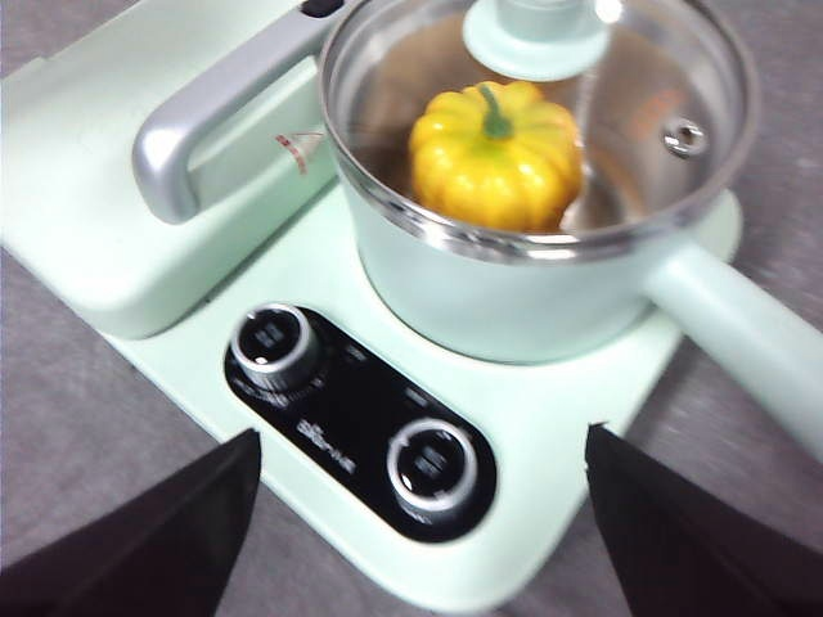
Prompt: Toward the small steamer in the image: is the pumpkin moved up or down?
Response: down

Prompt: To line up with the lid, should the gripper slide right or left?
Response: right

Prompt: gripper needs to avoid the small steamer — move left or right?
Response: left

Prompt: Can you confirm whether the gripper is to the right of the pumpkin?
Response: no

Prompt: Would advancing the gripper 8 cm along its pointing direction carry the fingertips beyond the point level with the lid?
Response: no

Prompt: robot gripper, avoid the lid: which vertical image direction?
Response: down

